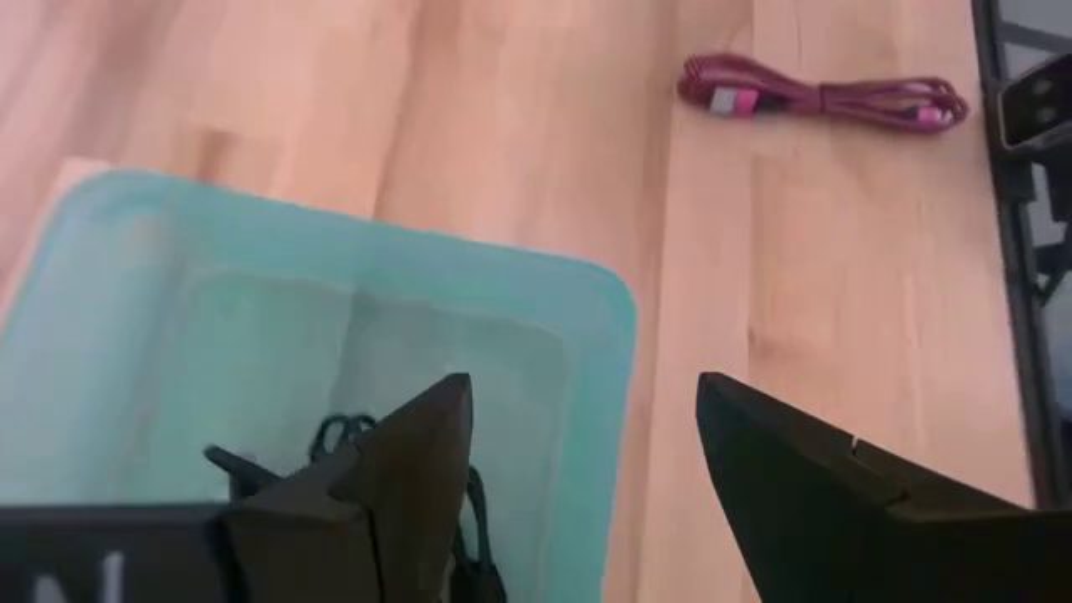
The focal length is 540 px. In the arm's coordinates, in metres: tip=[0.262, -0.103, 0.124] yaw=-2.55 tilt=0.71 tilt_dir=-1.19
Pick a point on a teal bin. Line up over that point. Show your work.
Teal bin: pixel (225, 315)
Spot straight below the gripper: (511, 453)
Error right in the image ≈ -0.122 m
Error up in the image ≈ 0.055 m
Image right, in the arm's axes = (cos(yaw), sin(yaw)) = (cos(-2.55), sin(-2.55)) = (-0.830, -0.558)
Image up, in the arm's axes = (-sin(yaw), cos(yaw)) = (0.558, -0.830)
Move = error right · image right + error up · image up = -0.122 · (-0.830, -0.558) + 0.055 · (0.558, -0.830) = (0.132, 0.022) m
New position = tip + move = (0.262, -0.103) + (0.132, 0.022) = (0.394, -0.081) m
Distance to move = √(0.132² + 0.022²) = 0.134 m
Already lined up (within 0.02 m)? 0.134 ≥ 0.02, so no
